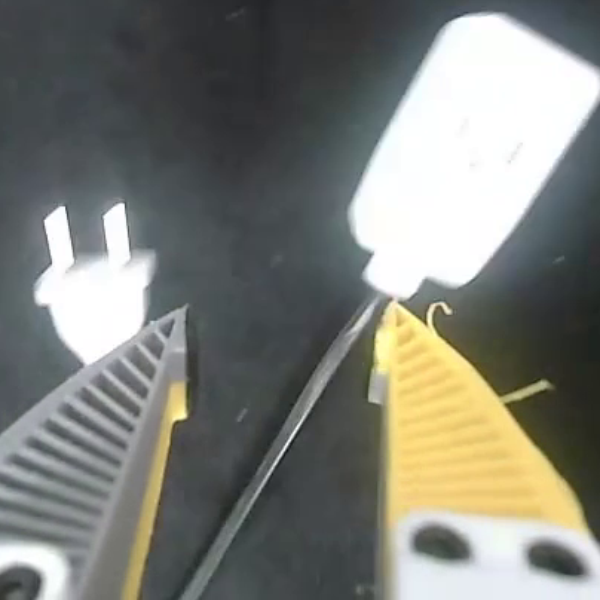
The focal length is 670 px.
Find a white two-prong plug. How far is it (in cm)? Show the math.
Pixel: (92, 296)
Edges: (44, 273), (147, 289)
Apparent span = sqrt((147 - 44)^2 + (289 - 273)^2) = 104 px
True span ≈ 2.5 cm
Distance = focal length * true span / apparent span = 670 * 2.5 / 104 = 16.1 cm
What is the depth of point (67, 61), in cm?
15.3
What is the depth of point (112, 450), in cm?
9.2
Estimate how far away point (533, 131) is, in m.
0.154
